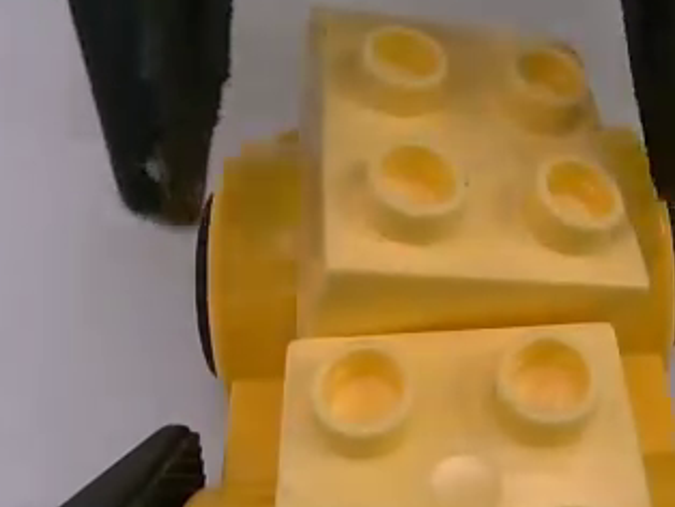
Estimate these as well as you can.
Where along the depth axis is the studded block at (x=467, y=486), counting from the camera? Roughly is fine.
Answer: Around 7 centimeters.
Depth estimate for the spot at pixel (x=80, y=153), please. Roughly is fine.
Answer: 16 centimeters, roughly.
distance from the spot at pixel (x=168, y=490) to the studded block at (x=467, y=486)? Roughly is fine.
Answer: 3 centimeters
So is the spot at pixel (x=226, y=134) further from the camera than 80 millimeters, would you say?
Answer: yes
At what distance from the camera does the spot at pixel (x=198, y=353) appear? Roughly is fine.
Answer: I'd estimate 13 centimeters.
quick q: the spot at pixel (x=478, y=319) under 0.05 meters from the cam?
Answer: no
